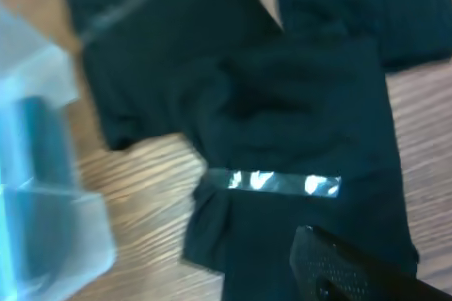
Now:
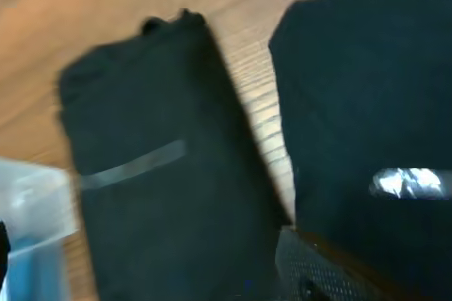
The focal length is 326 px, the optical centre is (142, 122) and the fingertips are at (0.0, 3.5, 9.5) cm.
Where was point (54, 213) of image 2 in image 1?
[58, 85]
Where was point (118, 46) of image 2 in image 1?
out of view
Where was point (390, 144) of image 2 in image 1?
out of view
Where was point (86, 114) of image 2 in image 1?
out of view
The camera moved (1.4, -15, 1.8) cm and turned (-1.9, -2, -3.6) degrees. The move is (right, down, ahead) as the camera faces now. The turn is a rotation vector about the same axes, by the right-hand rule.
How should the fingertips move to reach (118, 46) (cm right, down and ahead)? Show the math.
Same point in image 1: out of view, so can't triangulate
Estimated depth ≈ 29.0 cm
Right of the camera = (x − centre x) × depth ÷ focal length = (118 − 142) × 29.0 ÷ 326 = -2.1 cm
Down from the camera = (y − centre y) × depth ÷ focal length = (46 − 122) × 29.0 ÷ 326 = -6.8 cm
From the fingertips = (right, down, depth) − fingertips = (-2.1, -6.8, 29.0) − (0.0, 3.5, 9.5) = (-2.1, -10.3, 19.5) cm
Is that point where the fingertips would close? no
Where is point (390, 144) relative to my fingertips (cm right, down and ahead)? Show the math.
Same point in image 1: out of view, so can't triangulate
Estimated depth ≈ 18.4 cm
Right of the camera ≈ 14.2 cm
Down from the camera ≈ 1.2 cm
From the fingertips = (right, down, depth) − fingertips = (14.2, 1.2, 18.4) − (0.0, 3.5, 9.5) = (14.2, -2.3, 8.9) cm
Is that point where the fingertips would close? no
